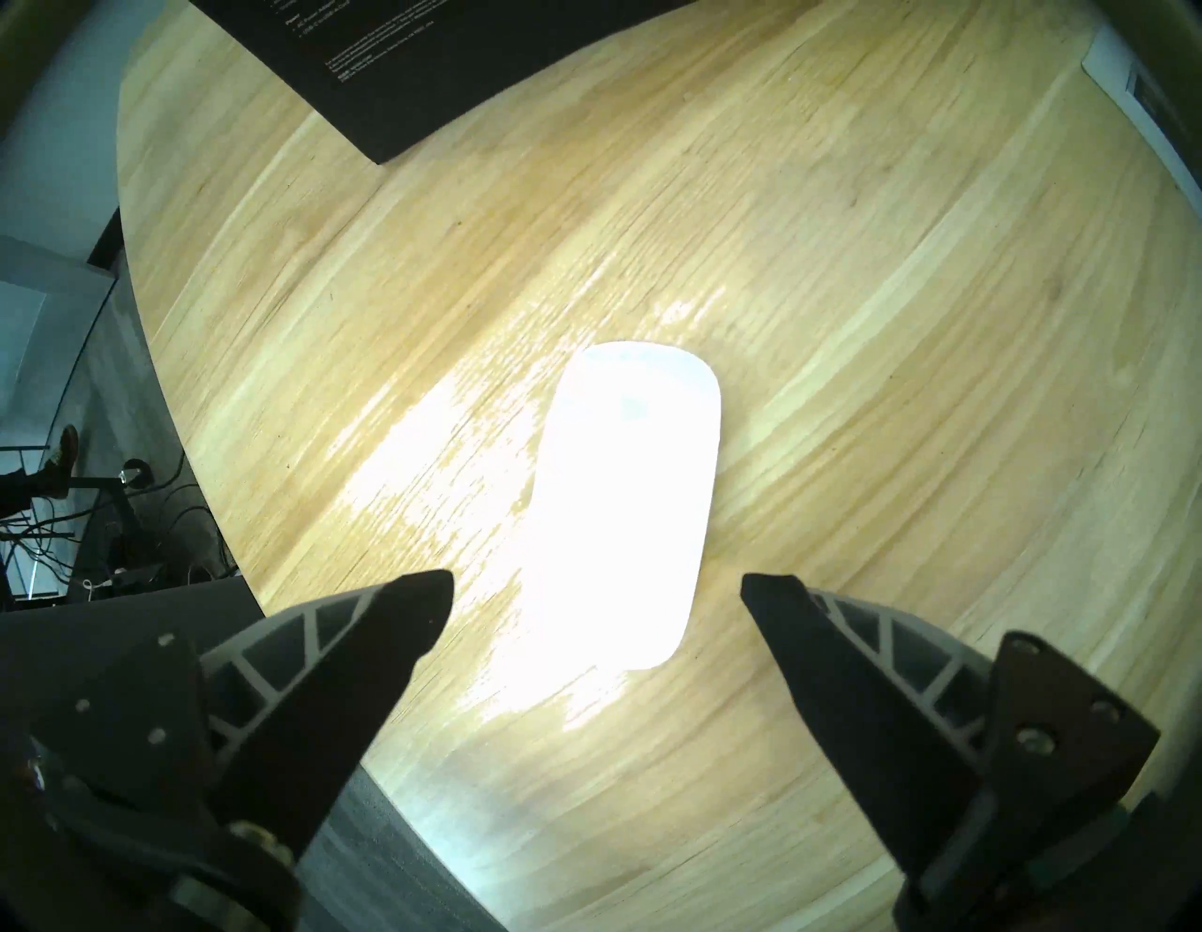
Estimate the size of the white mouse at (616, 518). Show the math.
Actual span ≈ 11.4 cm
Opposite edges: (591, 662), (648, 343)
Span in the image = √((648 − 591)² + (662 − 343)²) = 324 px
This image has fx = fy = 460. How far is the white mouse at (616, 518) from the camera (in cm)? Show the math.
Distance = focal length × actual span / span in the image = 460 × 11.4 / 324 = 16.2 cm
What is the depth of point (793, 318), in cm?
15.5
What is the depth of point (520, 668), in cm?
16.7
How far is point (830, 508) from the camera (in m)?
0.149
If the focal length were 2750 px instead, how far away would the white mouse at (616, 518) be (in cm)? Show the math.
Distance = focal length × actual span / span in the image = 2750 × 11.4 / 324 = 96.8 cm
